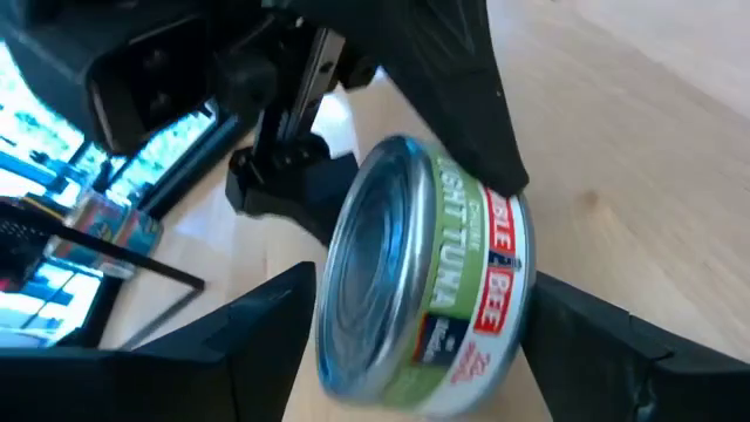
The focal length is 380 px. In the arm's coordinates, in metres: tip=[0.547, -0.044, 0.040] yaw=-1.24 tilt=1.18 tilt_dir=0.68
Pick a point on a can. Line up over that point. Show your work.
Can: at (428, 281)
Where the gripper would land: (492, 333)
Offset right in the picture ≈ 0.015 m (measured in the arm's xy plane; from this camera angle, the point appears left of the landing spot)
Offset up in the picture ≈ -0.012 m (measured in the arm's xy plane; from this camera angle, the point appears above the landing spot)
Picture right, in the arm's axes = (cos(yaw), sin(yaw)) = (cos(-1.24), sin(-1.24)) = (0.325, -0.946)
Picture up, in the arm's axes = (-sin(yaw), cos(yaw)) = (0.946, 0.325)
Move = offset right · picture right + offset up · picture up = 0.015 · (0.325, -0.946) + (-0.012) · (0.946, 0.325) = (-0.006, -0.018) m
Target = tip + move = (0.547, -0.044) + (-0.006, -0.018) = (0.541, -0.062) m
Distance to move = √((-0.006)² + (-0.018)²) = 0.019 m
Lined up before moving (within 0.02 m)? 0.019 < 0.02, so yes
